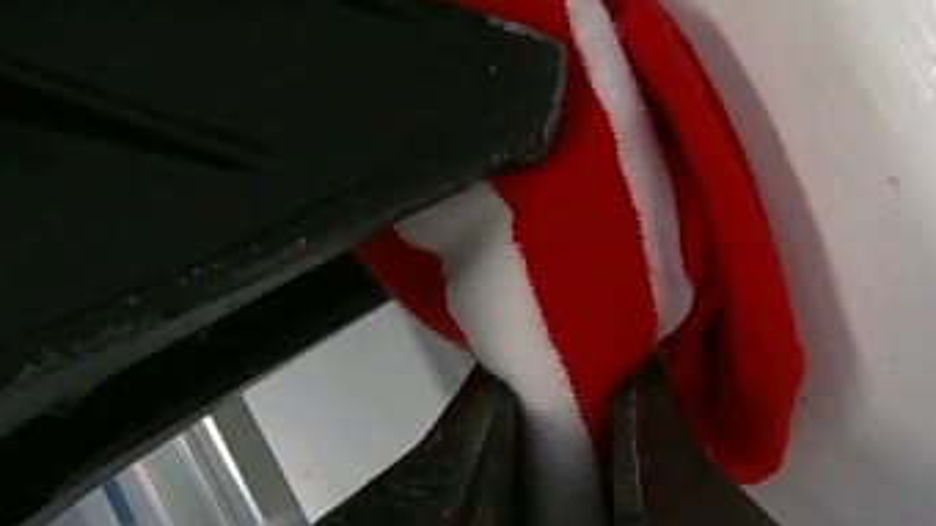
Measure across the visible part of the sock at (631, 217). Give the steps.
Actual span ≈ 4.5 cm
Edge pixels: (424, 321), (744, 161)
Span in pixels = √((744 - 424)² + (321 - 161)²) = 358 px
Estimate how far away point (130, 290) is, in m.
0.10
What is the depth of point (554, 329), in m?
0.12
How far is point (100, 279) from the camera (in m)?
0.10
